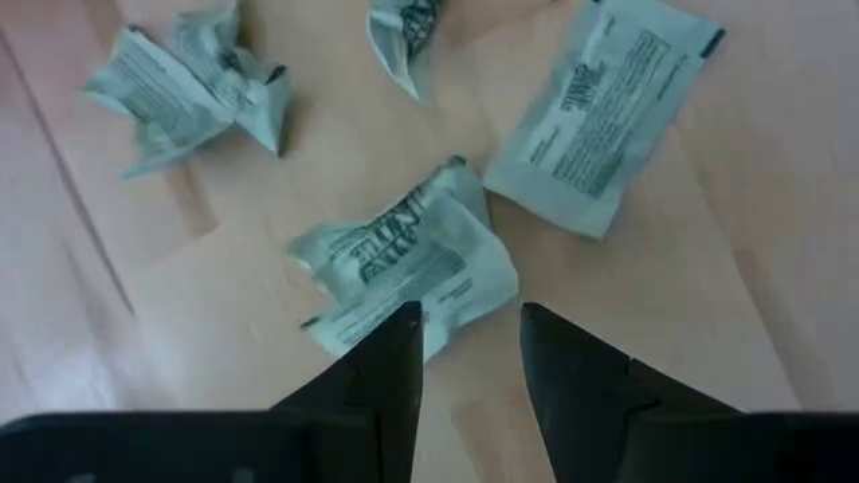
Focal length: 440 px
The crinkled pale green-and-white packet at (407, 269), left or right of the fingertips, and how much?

Left by 1.7 cm

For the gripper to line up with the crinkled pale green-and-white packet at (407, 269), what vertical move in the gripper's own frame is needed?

Up by 0.9 cm

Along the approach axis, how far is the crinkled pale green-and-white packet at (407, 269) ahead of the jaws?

1.2 cm

